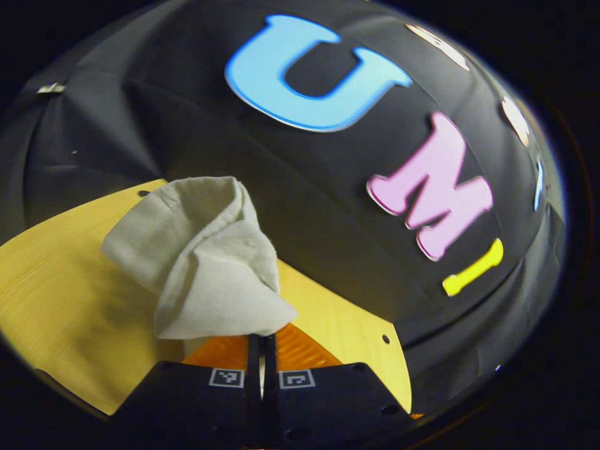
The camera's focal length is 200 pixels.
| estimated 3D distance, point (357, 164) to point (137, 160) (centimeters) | 57.6 |
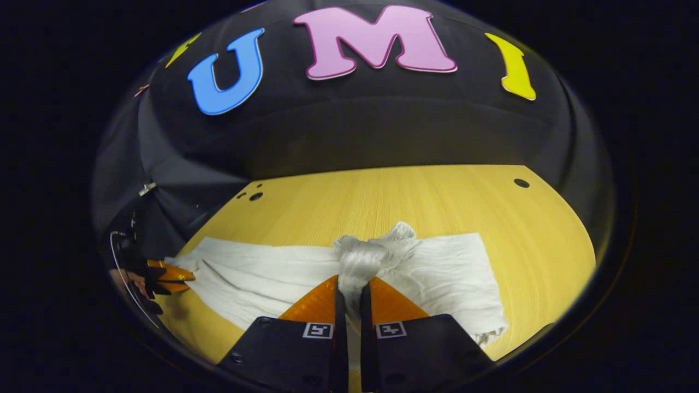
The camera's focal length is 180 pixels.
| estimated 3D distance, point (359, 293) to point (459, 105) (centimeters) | 54.8 |
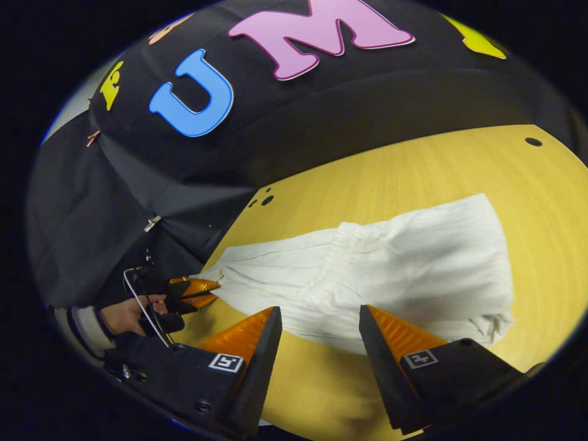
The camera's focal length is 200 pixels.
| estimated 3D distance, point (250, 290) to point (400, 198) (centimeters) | 36.2 |
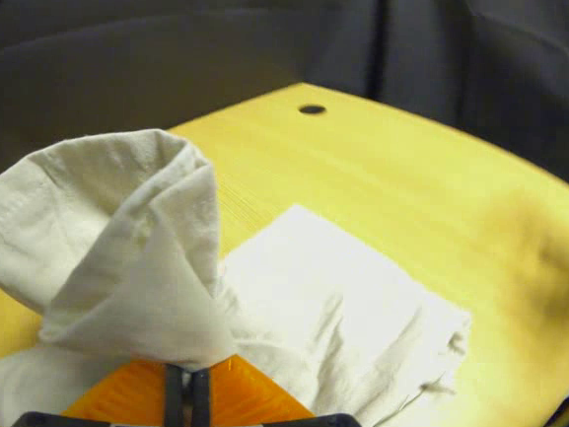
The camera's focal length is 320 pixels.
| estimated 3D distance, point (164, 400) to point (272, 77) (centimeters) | 63.3 |
